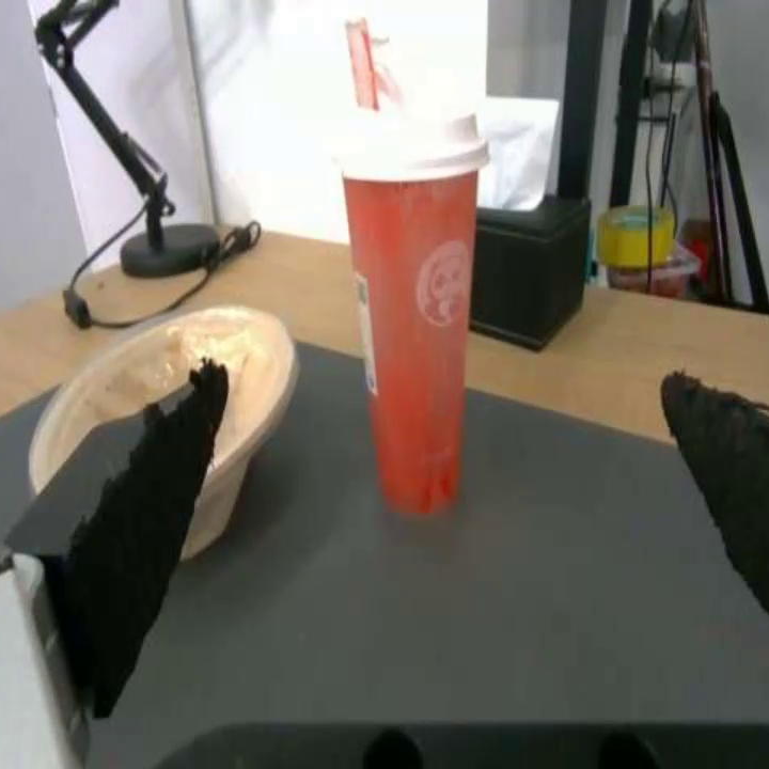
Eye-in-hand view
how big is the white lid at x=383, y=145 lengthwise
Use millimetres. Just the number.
78
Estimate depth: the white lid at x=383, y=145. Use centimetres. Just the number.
26.0
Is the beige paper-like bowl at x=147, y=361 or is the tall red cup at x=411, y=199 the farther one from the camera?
beige paper-like bowl
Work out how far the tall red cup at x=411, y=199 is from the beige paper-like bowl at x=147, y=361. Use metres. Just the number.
0.247
